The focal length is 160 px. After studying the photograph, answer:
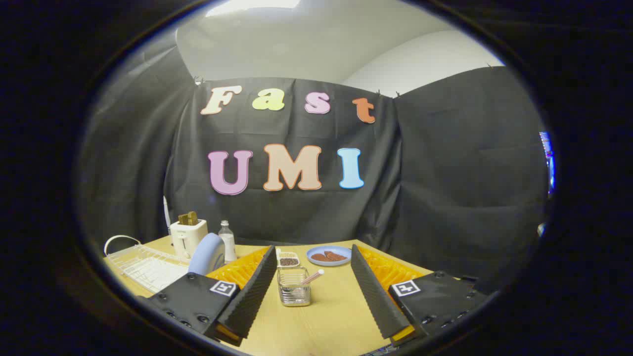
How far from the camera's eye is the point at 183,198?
0.769m

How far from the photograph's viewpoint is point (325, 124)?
103.9cm

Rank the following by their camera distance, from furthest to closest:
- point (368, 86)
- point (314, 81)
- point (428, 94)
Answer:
1. point (368, 86)
2. point (314, 81)
3. point (428, 94)

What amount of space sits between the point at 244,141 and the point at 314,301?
0.994 metres

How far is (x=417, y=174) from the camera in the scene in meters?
0.944

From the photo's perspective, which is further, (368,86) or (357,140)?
(368,86)

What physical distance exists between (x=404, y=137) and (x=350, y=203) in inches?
27.97

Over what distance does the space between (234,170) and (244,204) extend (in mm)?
242

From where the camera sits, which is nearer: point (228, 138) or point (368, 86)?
point (228, 138)

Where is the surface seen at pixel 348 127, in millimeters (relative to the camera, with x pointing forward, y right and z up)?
(1081, 213, 467)

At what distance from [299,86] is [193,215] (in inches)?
47.22

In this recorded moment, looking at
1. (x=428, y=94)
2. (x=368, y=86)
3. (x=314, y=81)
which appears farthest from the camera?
(x=368, y=86)

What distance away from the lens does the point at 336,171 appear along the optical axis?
103.0 cm

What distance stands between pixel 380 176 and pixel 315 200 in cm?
49.0

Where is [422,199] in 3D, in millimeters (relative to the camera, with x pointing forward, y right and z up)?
(882, 657, -109)

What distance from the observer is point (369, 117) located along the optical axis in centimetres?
113.7

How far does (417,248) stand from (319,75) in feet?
9.105

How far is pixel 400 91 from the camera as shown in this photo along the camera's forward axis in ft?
3.647

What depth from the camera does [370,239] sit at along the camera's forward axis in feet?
3.464

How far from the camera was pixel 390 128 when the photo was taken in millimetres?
1114

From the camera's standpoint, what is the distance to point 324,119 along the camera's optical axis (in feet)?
3.418

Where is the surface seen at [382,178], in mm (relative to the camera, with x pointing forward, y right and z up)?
(1113, 460, 49)

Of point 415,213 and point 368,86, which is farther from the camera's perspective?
point 368,86
